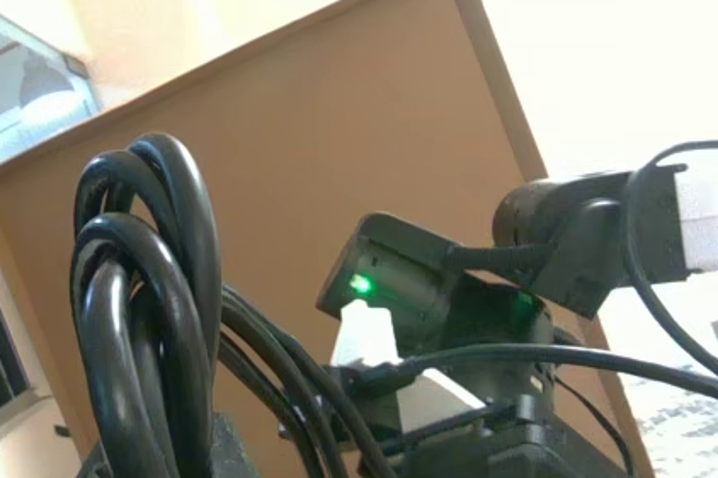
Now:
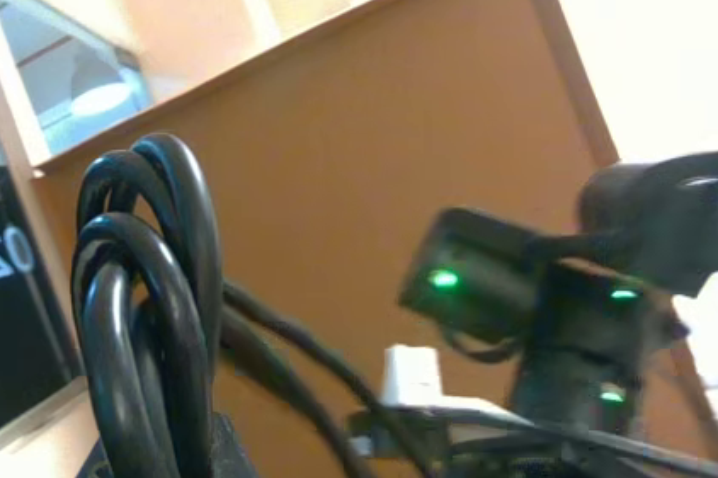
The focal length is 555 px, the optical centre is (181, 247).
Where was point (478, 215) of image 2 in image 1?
[404, 229]
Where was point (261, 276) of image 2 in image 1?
hidden
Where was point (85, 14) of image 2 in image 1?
[32, 20]
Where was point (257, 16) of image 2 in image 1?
[204, 24]
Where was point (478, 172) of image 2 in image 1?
[415, 183]
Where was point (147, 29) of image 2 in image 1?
[95, 37]
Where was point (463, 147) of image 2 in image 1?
[400, 158]
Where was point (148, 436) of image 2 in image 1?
on the gripper
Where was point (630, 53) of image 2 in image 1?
[553, 71]
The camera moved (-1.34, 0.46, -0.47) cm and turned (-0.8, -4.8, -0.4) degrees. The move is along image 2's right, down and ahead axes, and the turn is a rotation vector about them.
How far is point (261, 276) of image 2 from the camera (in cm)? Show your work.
In image 1: hidden, so can't triangulate
Depth ≈ 92.8 cm
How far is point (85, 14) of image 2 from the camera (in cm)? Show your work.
In image 1: (32, 20)
Lens distortion: small
Corrected for the turn = (32, 20) rotated by (0.8, 4.8, 0.4) degrees = (82, 14)
Shift in x = 82 - 85 = -3 px, too small to triangulate
Depth ≈ 180.1 cm
